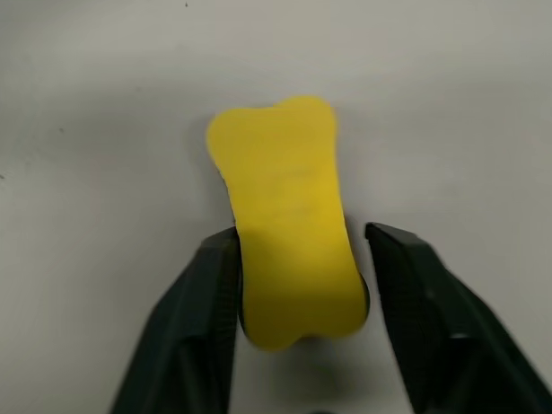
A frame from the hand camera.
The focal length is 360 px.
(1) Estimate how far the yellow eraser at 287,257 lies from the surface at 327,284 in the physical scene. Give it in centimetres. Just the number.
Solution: 1.2
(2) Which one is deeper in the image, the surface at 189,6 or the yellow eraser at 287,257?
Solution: surface at 189,6
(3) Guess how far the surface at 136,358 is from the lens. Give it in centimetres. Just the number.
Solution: 5.9
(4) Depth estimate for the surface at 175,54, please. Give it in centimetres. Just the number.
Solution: 12.8
